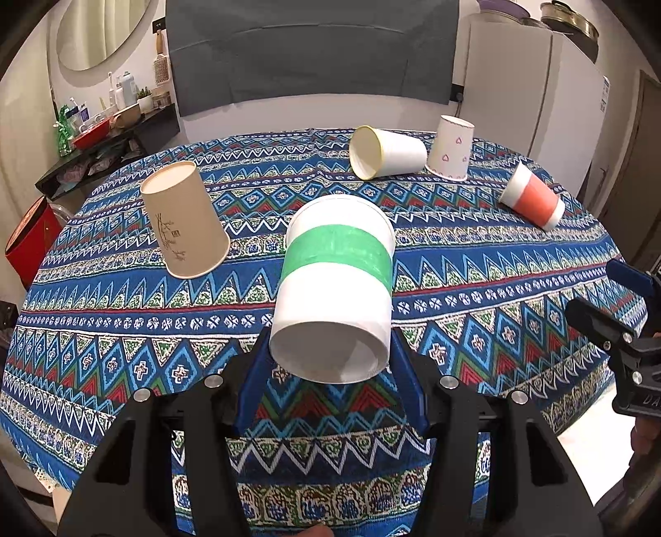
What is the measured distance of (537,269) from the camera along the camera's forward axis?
0.219 meters

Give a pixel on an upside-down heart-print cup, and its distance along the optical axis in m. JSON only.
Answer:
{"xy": [450, 149], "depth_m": 0.313}

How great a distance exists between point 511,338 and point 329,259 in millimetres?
171

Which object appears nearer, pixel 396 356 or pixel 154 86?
pixel 396 356

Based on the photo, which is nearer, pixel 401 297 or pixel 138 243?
pixel 401 297

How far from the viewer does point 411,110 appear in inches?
35.92

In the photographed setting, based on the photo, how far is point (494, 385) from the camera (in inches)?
5.52

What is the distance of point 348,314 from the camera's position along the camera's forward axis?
0.311 feet

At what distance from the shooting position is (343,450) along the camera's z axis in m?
0.115

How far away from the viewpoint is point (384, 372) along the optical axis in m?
0.154

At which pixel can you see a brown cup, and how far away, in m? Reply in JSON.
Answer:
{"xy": [184, 218], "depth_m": 0.171}

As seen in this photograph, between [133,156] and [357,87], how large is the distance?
0.885 metres

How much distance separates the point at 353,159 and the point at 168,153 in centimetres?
36.9

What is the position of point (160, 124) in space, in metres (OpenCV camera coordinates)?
(-0.606, -0.520, 0.649)

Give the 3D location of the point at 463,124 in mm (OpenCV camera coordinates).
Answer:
(197, -213, 290)

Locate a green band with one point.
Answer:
(337, 246)

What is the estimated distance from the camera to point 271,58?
2.229 feet

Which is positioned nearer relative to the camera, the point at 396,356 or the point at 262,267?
the point at 396,356

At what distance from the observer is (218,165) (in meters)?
0.364

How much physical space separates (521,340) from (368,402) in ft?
0.465
